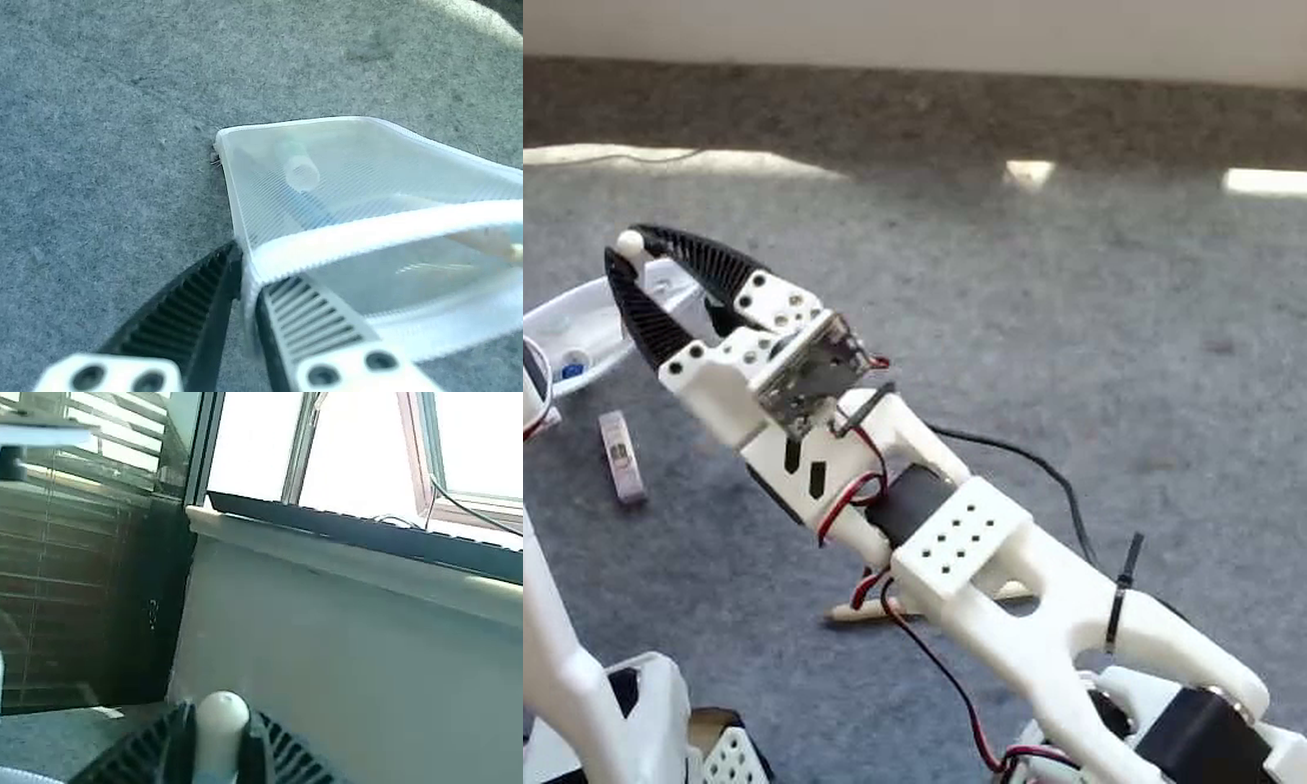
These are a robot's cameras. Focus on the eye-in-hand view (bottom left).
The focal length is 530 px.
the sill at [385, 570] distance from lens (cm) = 45.9
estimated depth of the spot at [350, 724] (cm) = 51.6
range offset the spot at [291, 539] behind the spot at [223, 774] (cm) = 41.9
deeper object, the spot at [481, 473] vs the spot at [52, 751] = spot at [481, 473]
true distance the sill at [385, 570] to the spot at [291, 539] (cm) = 11.7
